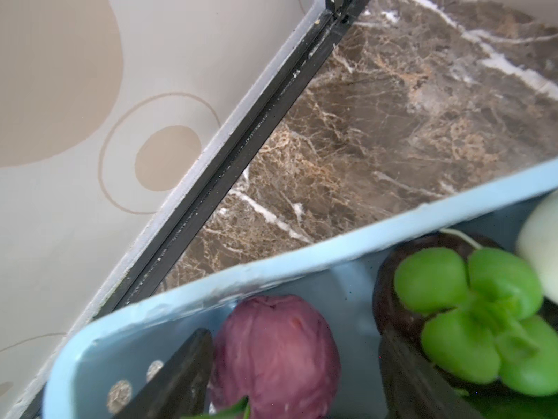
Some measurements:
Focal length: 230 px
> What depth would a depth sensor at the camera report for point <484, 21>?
Around 5.6 in
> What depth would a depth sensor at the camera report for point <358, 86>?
Around 6.1 in
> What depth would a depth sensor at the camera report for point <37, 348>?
Around 8.2 in
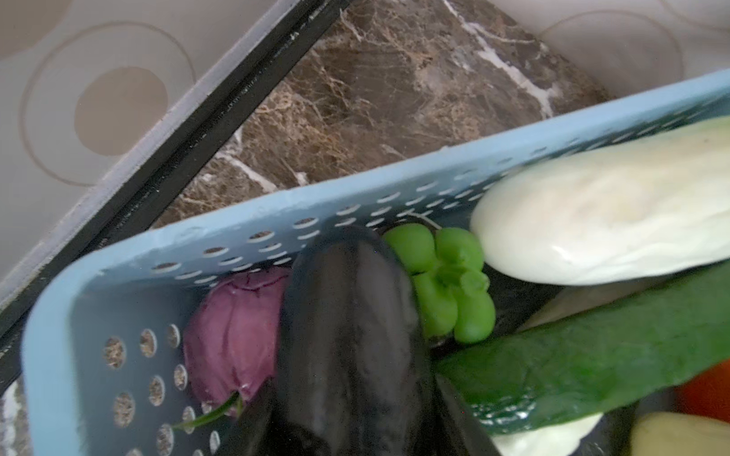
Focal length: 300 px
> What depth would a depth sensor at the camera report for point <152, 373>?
Around 3.8 in
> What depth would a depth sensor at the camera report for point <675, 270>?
Around 4.4 in
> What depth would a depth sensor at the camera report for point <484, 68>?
Around 8.0 in
